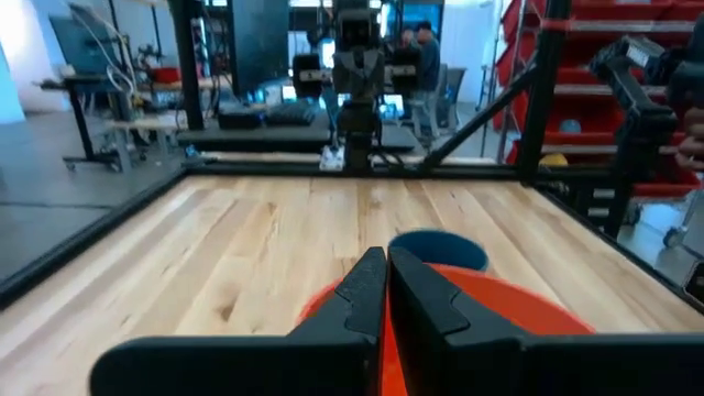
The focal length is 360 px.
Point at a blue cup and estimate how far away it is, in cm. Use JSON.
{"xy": [438, 246], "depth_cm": 31.8}
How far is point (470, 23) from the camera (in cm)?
437.9
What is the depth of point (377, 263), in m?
0.089
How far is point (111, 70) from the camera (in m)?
3.433
